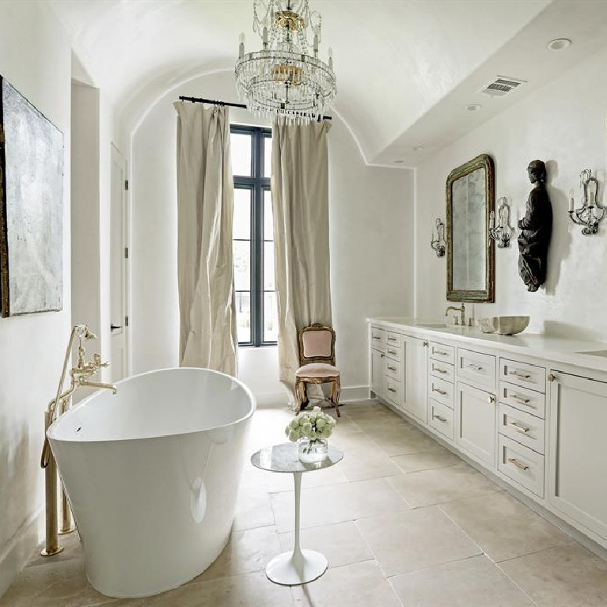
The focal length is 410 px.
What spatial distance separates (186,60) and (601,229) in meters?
3.71

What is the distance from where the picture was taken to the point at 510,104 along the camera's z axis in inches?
129

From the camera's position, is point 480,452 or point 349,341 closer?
point 480,452

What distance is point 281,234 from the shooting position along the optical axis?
14.4 ft

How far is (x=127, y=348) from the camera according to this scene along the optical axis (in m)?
4.04

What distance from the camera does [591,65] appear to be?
2.59 meters

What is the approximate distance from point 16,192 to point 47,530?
1592mm

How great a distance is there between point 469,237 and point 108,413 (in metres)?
3.37

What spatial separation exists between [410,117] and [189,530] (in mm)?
3562

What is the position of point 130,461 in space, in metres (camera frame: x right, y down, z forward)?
(-0.67, 0.61, 1.58)

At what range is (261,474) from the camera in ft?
9.51

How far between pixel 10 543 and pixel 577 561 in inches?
103

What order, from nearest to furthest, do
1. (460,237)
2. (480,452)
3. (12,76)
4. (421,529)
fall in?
(12,76), (421,529), (480,452), (460,237)

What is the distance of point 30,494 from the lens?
2016 millimetres

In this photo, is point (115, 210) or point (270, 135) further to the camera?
point (270, 135)

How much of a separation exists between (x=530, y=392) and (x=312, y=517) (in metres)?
1.45

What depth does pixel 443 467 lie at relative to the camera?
9.79 ft

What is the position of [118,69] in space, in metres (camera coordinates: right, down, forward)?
(-1.44, -1.82, 3.16)

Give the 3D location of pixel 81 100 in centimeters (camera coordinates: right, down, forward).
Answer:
(-161, -147, 294)

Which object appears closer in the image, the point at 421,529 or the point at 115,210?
the point at 421,529

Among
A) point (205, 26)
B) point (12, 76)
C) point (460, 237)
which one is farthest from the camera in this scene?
point (460, 237)

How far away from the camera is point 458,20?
2588mm

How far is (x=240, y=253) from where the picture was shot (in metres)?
4.60
